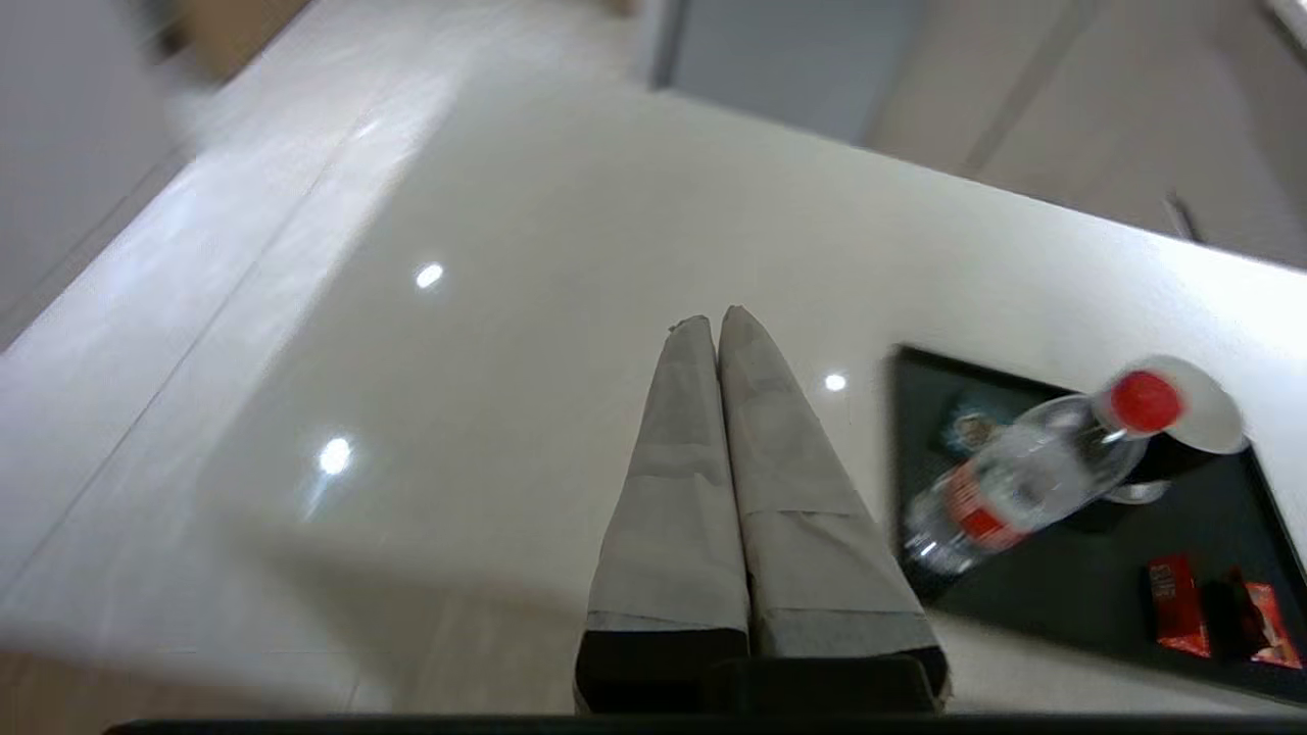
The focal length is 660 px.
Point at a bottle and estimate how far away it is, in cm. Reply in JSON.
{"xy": [1059, 457], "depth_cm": 38.0}
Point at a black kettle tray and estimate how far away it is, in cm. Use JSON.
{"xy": [1059, 590], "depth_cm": 50.4}
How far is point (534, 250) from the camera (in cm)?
59.8
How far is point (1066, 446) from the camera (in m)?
0.377
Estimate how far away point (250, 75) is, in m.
1.887
